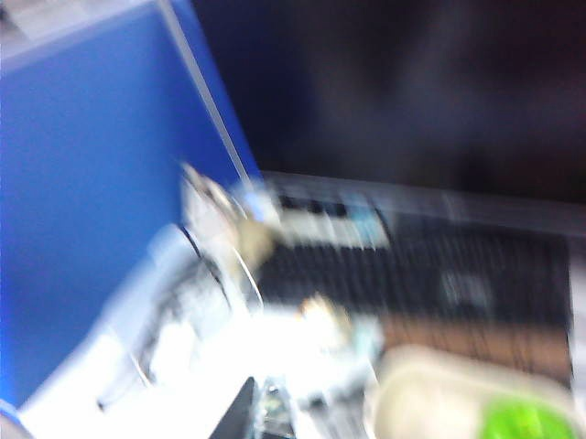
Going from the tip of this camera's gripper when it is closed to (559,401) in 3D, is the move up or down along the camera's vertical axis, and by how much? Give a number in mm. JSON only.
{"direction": "down", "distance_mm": 123}

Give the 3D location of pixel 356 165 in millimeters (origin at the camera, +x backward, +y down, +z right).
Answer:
(-527, -66, 74)

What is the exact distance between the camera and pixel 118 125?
707 mm

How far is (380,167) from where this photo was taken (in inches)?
19.99

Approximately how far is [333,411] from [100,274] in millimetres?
465

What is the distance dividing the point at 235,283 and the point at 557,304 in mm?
453

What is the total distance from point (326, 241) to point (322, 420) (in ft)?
0.84

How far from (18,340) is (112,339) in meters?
0.14

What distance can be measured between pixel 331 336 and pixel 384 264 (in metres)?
0.13

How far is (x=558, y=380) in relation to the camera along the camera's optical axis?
39.0 cm

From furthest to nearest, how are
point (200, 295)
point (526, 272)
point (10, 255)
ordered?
point (200, 295) → point (10, 255) → point (526, 272)

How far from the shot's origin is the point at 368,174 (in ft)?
1.73

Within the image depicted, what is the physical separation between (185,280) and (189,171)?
0.20m

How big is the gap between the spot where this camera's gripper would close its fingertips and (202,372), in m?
0.53

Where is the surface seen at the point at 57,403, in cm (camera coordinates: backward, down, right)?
(-56.5, 25.2, -32.7)

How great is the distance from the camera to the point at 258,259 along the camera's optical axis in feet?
2.21

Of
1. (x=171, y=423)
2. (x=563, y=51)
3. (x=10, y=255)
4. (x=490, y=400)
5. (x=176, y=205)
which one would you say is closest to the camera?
(x=563, y=51)

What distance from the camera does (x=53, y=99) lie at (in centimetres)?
61.9

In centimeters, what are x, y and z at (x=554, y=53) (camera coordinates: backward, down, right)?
(-32.7, -12.9, 20.1)

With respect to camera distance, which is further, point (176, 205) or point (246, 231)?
point (176, 205)

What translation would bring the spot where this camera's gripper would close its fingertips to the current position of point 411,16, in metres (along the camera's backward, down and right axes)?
(-0.270, -0.213, 0.108)

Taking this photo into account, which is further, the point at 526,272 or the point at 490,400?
the point at 526,272

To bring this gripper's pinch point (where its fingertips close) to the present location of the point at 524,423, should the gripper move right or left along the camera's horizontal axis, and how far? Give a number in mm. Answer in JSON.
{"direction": "right", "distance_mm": 195}

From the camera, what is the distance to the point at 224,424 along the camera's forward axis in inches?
3.13

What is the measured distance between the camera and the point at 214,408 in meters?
0.53

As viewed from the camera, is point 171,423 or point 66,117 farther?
point 66,117

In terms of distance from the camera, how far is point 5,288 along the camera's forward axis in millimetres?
597
